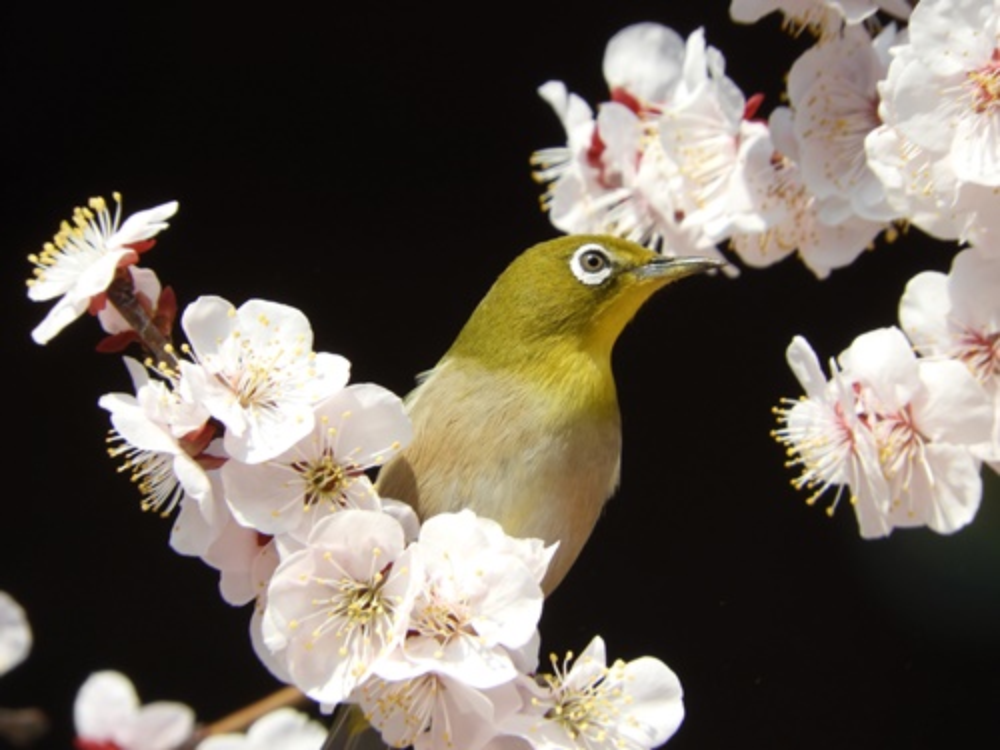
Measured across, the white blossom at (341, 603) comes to 0.03 metres.
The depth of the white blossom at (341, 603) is 0.33 metres.
